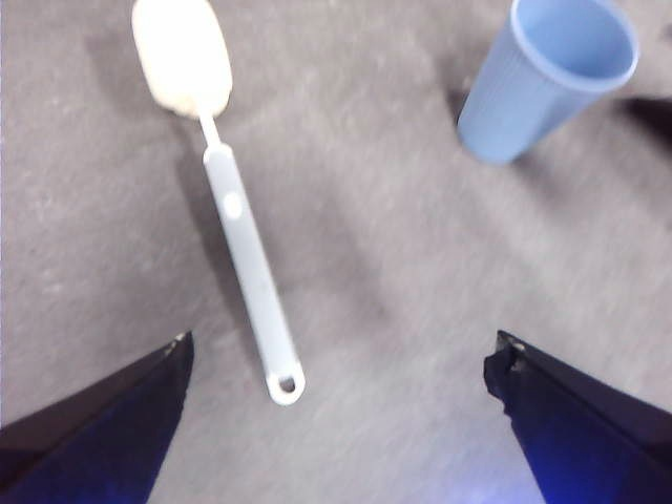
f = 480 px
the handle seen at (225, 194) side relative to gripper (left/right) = left
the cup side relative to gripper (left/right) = right
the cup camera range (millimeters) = 332
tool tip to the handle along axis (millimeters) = 178
